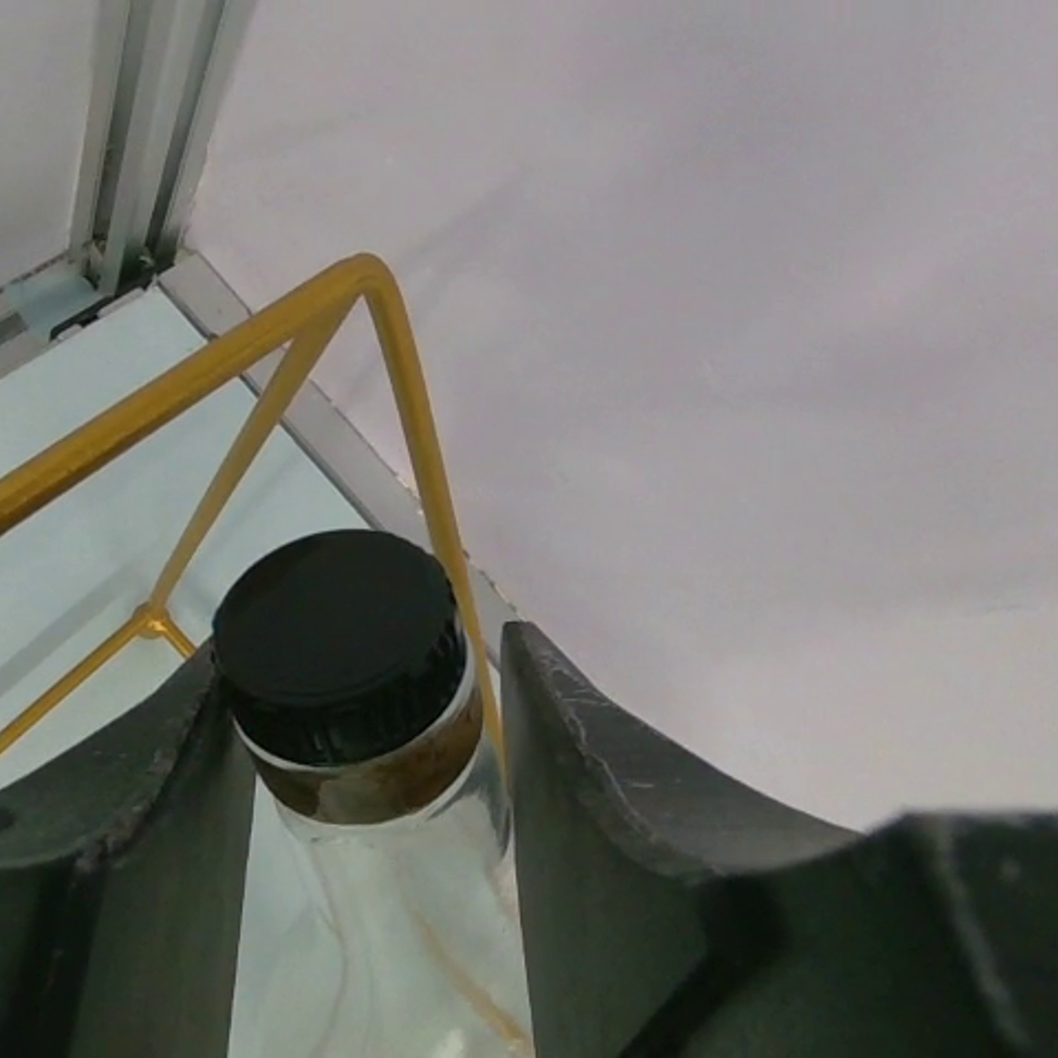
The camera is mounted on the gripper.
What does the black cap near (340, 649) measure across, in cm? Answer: About 2.7 cm, judging by the image.
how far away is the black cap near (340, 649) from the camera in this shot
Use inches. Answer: It's about 4.0 in away.
